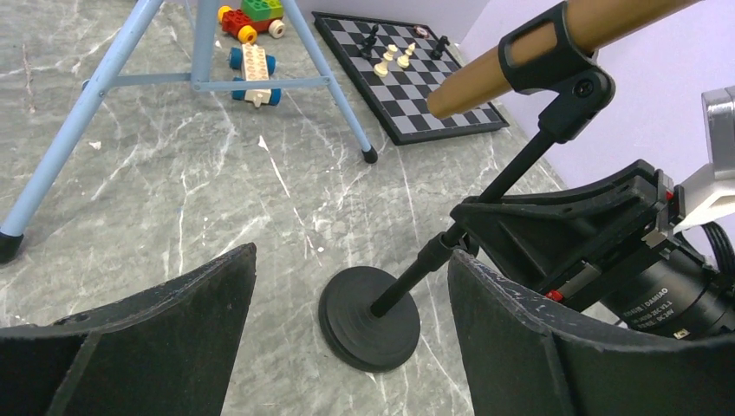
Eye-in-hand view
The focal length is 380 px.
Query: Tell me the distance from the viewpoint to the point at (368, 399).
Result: 36.2 centimetres
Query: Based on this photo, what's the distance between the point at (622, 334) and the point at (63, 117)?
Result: 49.8 centimetres
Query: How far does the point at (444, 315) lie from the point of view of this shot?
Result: 45.6 centimetres
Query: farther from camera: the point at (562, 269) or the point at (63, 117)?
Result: the point at (63, 117)
